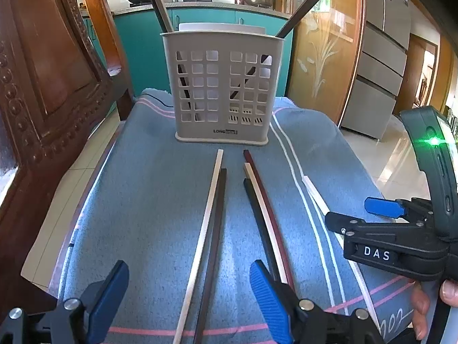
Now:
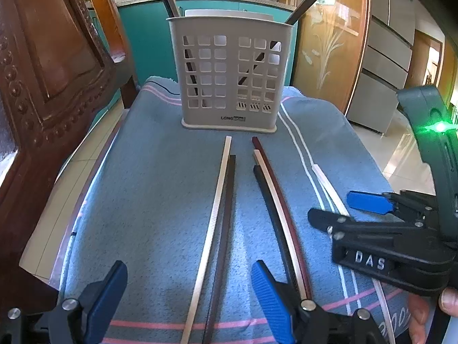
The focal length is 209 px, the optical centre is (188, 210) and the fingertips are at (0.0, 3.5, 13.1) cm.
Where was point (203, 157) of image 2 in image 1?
[196, 170]
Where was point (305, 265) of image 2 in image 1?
[292, 275]
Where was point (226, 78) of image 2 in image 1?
[218, 93]
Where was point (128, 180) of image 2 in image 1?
[124, 194]
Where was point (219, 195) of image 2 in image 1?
[209, 208]
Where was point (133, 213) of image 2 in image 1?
[128, 226]
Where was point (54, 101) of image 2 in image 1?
[52, 117]
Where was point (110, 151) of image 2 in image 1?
[106, 163]
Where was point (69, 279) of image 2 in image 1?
[67, 288]
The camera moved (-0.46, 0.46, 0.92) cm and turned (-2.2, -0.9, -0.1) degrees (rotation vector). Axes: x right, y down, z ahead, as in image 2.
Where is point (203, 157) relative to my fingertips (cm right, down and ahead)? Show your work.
Match in image 1: (196, 170)
Lens distortion: small
Without the rotation = (196, 170) rotated by (2.2, 0.9, 0.1) degrees = (199, 162)
Shift in y = 162 - 157 = 5 px, too small to triangulate
Depth ≈ 23.2 cm
Right of the camera ≈ 1.7 cm
Down from the camera ≈ -6.1 cm
Offset = (right, down, depth) - fingertips = (1.7, -6.1, 23.2) - (0.0, 3.5, 13.1) = (1.7, -9.6, 10.1) cm
If I closed now, would that point be between the fingertips? no
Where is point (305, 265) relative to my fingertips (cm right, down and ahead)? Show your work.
Match in image 1: (292, 275)
Lens distortion: too large to triangulate
Depth ≈ 14.5 cm
Right of the camera ≈ 9.4 cm
Down from the camera ≈ 4.4 cm
Offset = (right, down, depth) - fingertips = (9.4, 4.4, 14.5) - (0.0, 3.5, 13.1) = (9.4, 0.9, 1.4) cm
If I closed now, would that point be between the fingertips? no
